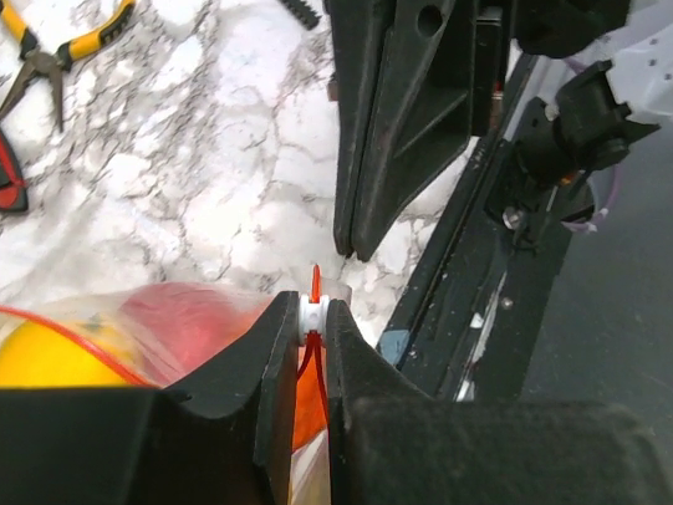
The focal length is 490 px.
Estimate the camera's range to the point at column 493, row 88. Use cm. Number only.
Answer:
19.3
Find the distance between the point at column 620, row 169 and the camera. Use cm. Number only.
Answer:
64.3
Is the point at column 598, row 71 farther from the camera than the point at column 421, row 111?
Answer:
yes
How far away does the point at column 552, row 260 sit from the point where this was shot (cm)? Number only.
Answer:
54.9
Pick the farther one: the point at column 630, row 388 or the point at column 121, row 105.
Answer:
point at column 630, row 388
